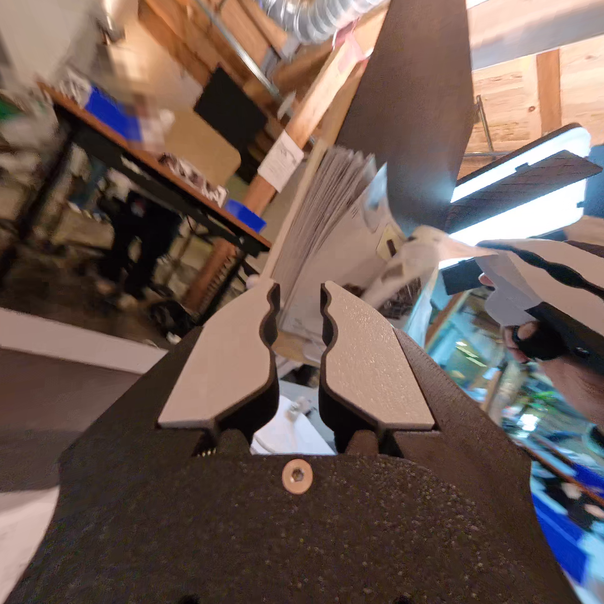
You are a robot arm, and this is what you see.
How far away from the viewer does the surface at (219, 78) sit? approximately 111.9 cm
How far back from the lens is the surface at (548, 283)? approximately 17.1 cm
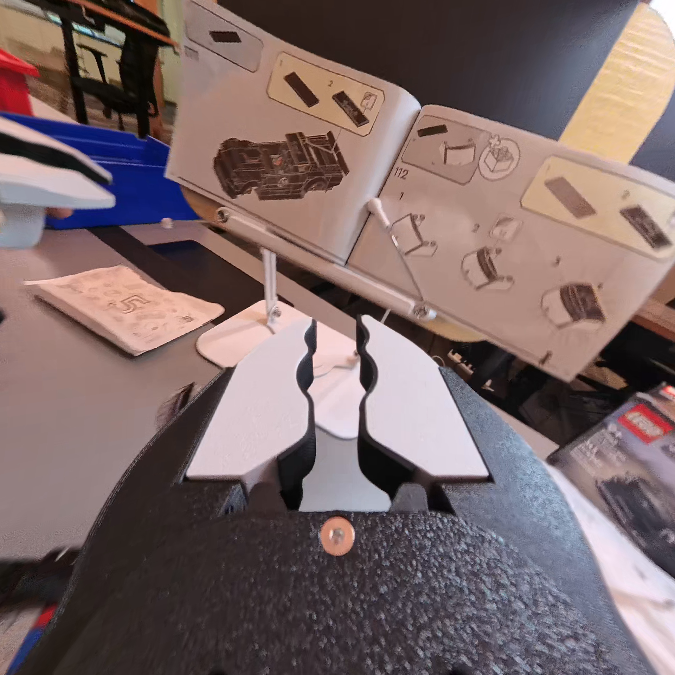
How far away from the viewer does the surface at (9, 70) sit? approximately 47.9 cm
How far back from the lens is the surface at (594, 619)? approximately 4.4 cm
